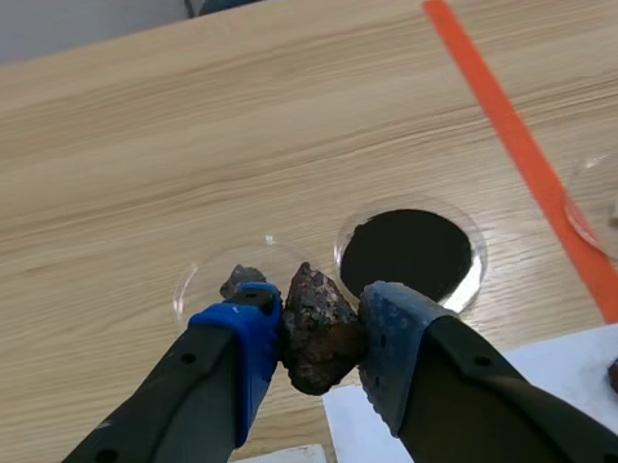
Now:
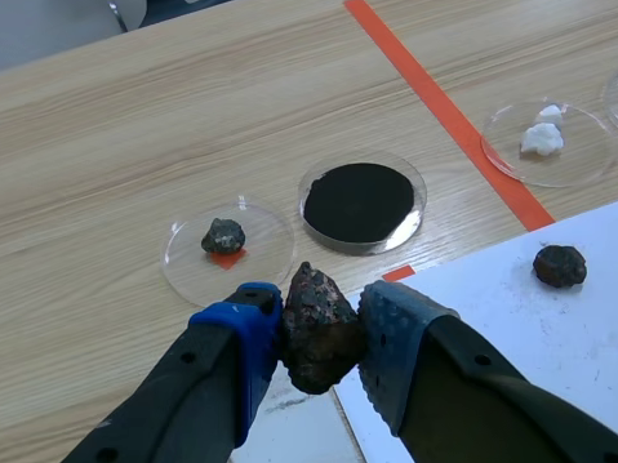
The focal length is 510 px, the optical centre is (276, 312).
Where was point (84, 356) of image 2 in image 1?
[78, 405]
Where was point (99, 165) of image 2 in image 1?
[127, 178]
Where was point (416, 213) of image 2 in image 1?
[471, 281]
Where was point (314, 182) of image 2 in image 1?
[357, 227]
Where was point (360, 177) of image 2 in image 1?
[412, 227]
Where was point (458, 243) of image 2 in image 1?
[518, 327]
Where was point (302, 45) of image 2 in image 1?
[368, 54]
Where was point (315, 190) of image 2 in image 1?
[357, 237]
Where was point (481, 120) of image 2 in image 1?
[568, 169]
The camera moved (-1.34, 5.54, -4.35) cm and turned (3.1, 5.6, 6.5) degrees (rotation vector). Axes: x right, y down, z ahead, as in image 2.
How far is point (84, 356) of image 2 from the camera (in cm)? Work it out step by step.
Match in image 1: (78, 405)
Lens distortion: small
Corrected for the turn = (78, 405) rotated by (-3.1, -5.6, -6.5) degrees = (30, 465)
Shift in y = 465 - 356 = 109 px
Pixels from centre = 465 - 312 = 153 px
Depth = (focal length × move down - pixels from centre × move ahead) / shift = (510 × 5.54 - 153 × (-4.35)) / 109 = (2825.4 - (-665.55)) / 109 = 3490.95 / 109 = 32.0 cm
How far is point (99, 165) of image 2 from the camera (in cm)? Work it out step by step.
Match in image 1: (127, 178)
Lens distortion: small
Corrected for the turn = (127, 178) rotated by (-3.1, -5.6, -6.5) degrees = (60, 224)
Shift in y = 224 - 165 = 59 px
Pixels from centre = 224 - 312 = -88 px
Depth = (focal length × move down - pixels from centre × move ahead) / shift = (510 × 5.54 - (-88) × (-4.35)) / 59 = (2825.4 - 382.8) / 59 = 2442.6 / 59 = 41.4 cm
